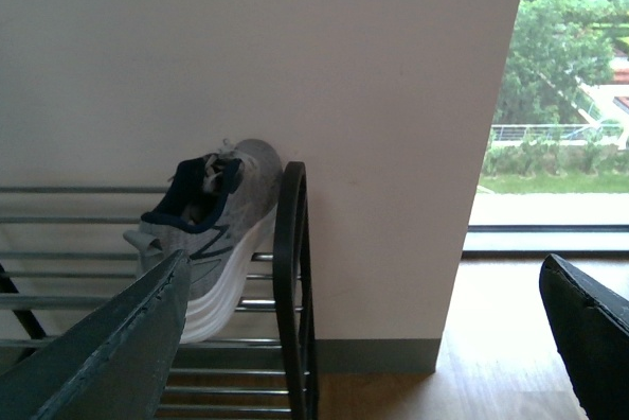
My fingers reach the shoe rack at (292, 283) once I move 5 cm to the left, 23 cm down and 22 cm forward.
